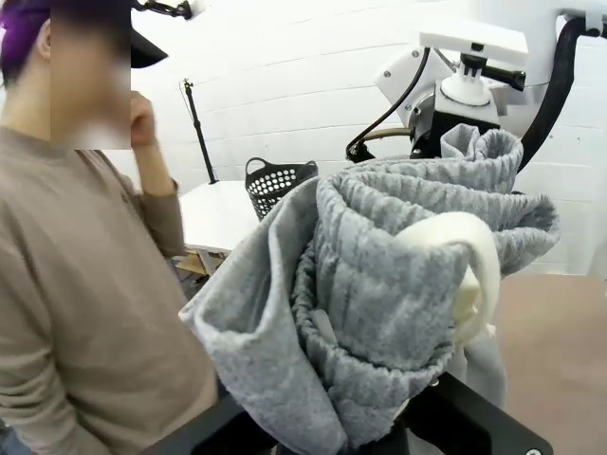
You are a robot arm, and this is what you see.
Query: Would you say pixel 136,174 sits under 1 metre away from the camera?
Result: No.
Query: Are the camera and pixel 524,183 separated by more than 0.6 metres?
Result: Yes.
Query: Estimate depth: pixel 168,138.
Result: 2.18 metres.
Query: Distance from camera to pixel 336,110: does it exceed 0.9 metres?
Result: Yes.
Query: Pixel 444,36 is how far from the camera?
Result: 0.19 metres.
